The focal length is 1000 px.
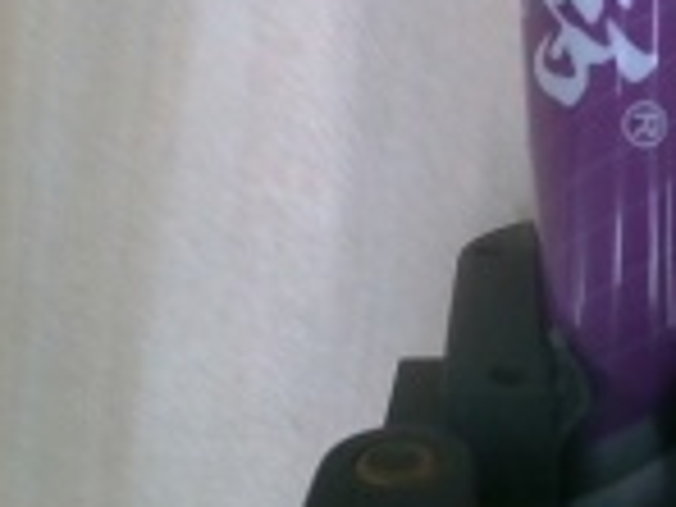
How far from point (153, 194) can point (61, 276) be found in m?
0.015

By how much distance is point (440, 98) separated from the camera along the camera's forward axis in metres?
0.114

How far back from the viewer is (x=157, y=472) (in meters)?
0.127

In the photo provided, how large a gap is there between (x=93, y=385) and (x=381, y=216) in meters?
0.041

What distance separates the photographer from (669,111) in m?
0.073

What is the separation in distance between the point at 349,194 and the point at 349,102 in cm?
1.1

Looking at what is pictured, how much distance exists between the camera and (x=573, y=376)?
0.081 metres

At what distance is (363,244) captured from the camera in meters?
0.118

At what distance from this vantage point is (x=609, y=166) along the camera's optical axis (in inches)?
2.94

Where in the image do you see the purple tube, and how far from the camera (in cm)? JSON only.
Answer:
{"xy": [637, 38], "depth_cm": 7.1}

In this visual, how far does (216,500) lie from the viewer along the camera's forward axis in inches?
4.96

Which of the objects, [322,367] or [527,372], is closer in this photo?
[527,372]

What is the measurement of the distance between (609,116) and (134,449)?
0.255 ft

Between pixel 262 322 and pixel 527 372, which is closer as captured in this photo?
pixel 527 372

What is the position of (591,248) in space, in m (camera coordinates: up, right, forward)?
(0.000, 0.020, 0.077)

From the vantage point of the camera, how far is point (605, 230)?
0.076 m

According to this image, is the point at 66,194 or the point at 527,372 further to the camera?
the point at 66,194

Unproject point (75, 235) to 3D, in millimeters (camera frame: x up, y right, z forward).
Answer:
(2, -30, 125)
